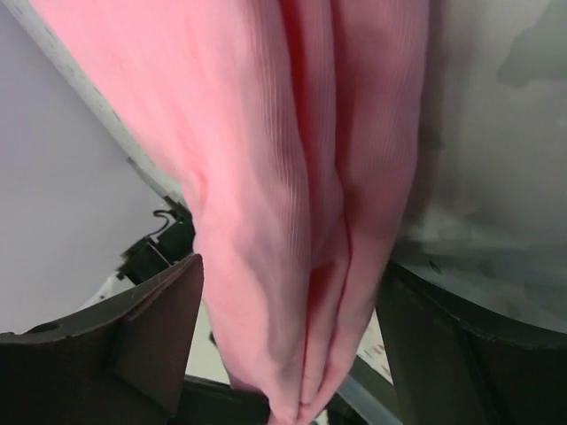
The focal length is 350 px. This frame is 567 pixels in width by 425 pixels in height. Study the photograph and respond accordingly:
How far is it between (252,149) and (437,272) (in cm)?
8.0

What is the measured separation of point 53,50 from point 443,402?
0.66m

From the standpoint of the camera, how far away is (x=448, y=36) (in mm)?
62

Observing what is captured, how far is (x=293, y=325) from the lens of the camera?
0.12 meters

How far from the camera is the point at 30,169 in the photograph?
68.3cm

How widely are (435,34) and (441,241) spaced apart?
0.06 metres

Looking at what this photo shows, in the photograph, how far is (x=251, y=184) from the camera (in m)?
0.09

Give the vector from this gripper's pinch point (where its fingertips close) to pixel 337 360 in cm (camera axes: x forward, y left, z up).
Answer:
(-1.0, -2.0, -4.0)

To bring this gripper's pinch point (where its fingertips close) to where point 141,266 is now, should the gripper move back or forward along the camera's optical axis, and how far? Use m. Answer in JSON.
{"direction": "forward", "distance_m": 0.420}

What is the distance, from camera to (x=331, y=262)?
10.4 cm

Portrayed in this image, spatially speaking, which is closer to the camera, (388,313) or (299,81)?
(299,81)

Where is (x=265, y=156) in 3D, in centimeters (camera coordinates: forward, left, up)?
(8.2, 0.6, 1.4)

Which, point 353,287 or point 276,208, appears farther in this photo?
point 353,287

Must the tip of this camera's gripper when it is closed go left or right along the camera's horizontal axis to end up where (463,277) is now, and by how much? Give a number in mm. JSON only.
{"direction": "right", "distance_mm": 57}

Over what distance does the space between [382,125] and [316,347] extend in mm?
88

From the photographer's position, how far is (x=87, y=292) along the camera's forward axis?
2.853 feet

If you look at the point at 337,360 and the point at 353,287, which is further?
the point at 337,360

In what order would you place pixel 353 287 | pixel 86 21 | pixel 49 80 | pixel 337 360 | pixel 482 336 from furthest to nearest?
pixel 49 80, pixel 86 21, pixel 337 360, pixel 353 287, pixel 482 336

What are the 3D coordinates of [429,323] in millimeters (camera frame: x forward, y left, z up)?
(88, -35, -27)

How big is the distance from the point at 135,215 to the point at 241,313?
81.1 centimetres

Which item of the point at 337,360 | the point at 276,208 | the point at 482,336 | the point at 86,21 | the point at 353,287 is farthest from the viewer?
the point at 86,21

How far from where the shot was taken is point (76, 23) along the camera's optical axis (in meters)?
0.18

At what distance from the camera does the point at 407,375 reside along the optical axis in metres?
0.10

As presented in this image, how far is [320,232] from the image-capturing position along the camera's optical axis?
9.5cm

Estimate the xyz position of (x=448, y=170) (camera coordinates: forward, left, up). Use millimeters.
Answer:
(85, -39, 12)

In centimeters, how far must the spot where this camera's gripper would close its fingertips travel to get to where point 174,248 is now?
50.0

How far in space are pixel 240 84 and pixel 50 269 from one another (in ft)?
2.97
